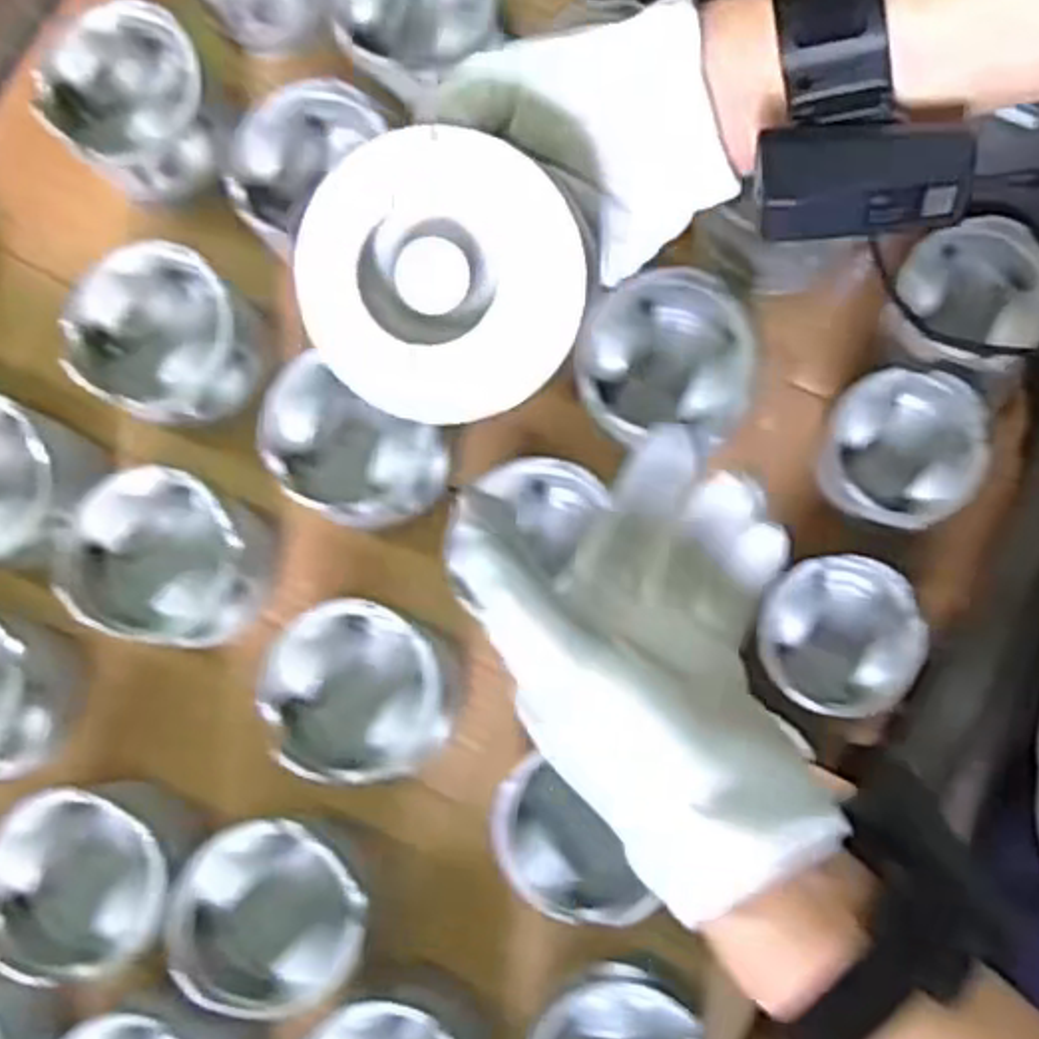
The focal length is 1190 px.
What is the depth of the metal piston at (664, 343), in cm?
66.0
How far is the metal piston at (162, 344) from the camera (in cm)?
68.7
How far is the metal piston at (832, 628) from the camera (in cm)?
72.3
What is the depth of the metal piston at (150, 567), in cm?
66.5
